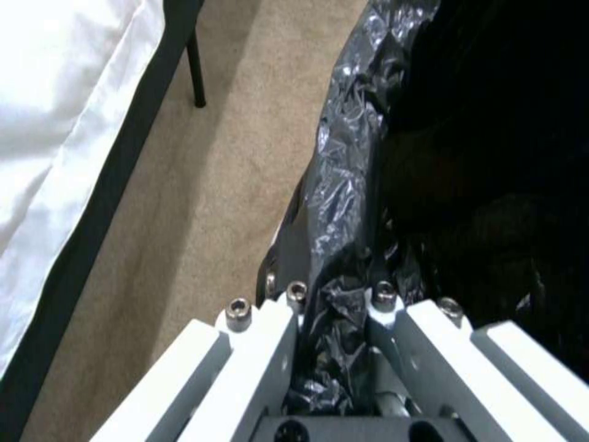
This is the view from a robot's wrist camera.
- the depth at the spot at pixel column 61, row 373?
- 456 mm
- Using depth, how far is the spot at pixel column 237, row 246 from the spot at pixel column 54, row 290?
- 322 mm
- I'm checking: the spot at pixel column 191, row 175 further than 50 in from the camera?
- Nope
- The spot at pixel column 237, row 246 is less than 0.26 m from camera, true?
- Nope
